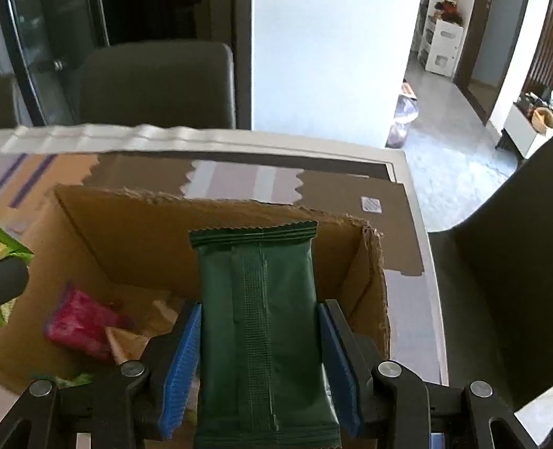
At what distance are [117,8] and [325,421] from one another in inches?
144.61

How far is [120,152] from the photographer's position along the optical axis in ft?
1.57

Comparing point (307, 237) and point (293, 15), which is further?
point (293, 15)

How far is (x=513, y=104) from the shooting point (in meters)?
1.66

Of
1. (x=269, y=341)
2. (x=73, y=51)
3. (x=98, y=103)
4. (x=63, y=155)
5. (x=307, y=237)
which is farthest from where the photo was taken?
(x=73, y=51)

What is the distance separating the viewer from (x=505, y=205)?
1.714 ft

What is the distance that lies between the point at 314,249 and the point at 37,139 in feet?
2.04

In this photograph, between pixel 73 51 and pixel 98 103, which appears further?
pixel 73 51

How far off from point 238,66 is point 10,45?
1.43 meters

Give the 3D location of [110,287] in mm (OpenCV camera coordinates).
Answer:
(-171, 66, 298)

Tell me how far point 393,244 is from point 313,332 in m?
0.30

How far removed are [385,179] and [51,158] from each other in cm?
56.8

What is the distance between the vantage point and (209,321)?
111 mm

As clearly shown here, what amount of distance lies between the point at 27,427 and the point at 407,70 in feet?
11.35

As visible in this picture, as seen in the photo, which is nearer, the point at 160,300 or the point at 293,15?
the point at 160,300

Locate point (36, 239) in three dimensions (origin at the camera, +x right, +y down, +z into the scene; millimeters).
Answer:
(-171, 11, 184)

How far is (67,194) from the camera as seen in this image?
20.1cm

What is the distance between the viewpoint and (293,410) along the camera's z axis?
93 mm

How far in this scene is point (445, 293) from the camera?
0.59 m

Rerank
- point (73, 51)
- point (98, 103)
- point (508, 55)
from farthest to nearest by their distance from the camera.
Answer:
point (508, 55) → point (73, 51) → point (98, 103)

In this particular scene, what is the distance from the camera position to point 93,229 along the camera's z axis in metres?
0.23

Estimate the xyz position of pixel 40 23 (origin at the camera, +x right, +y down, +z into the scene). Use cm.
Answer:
(-123.6, -107.1, 110.5)

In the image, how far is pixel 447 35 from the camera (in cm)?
245.6
